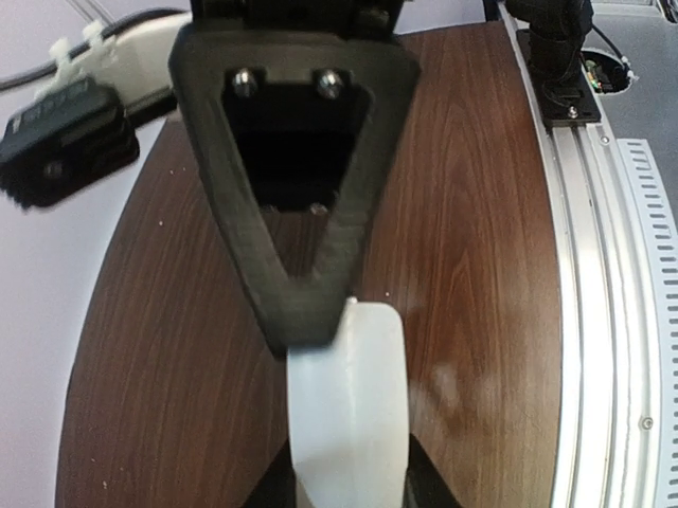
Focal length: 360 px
**Question:** Find the depth of the point at (326, 391).
**Answer:** Roughly 74mm

**Question:** Which is at less depth: the point at (110, 50) or the point at (409, 493)?
**Answer:** The point at (409, 493)

**Question:** does the point at (280, 324) sit closer to the lens than the point at (266, 422) does
**Answer:** Yes

**Question:** Say the depth of the point at (260, 121).
**Answer:** Roughly 87mm

**Question:** Need depth of the point at (424, 279) from the camera.
**Answer:** Roughly 318mm

**Question:** I'd like to know the distance between the point at (110, 50) and the point at (424, 279).
**Answer:** Roughly 288mm

**Question:** Based on this photo, what's the distance between the point at (280, 324) and the point at (326, 391)?
**Answer:** Roughly 18mm

